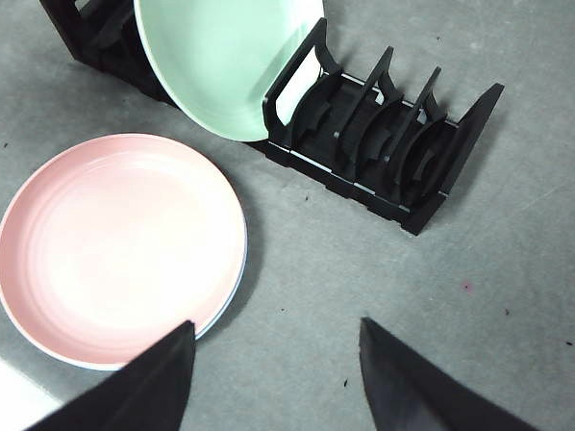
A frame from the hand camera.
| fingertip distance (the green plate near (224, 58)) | 323 millimeters |
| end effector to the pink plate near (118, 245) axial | 249 millimeters |
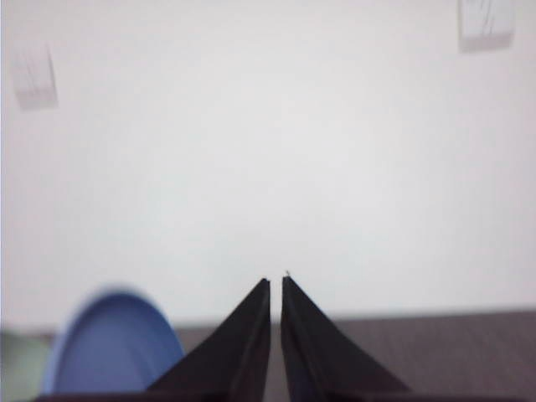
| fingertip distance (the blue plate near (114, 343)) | 320 millimeters |
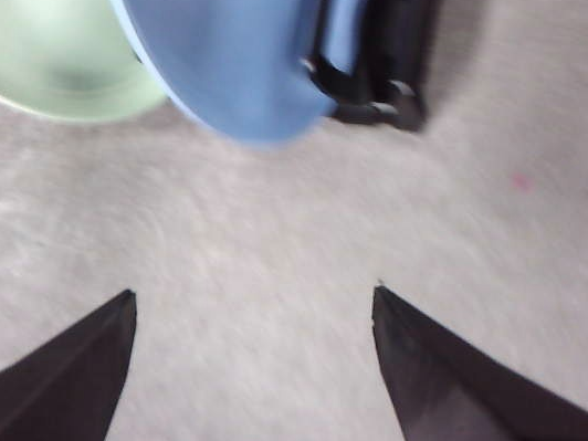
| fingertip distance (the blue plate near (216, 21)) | 163 millimeters |
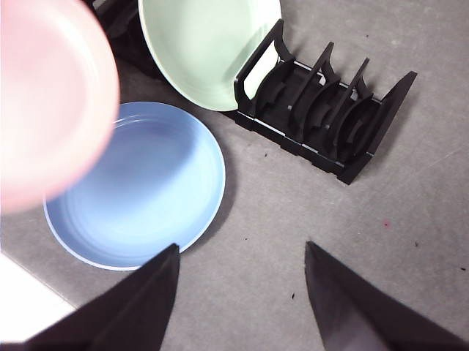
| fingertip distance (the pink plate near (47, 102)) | 242 millimeters |
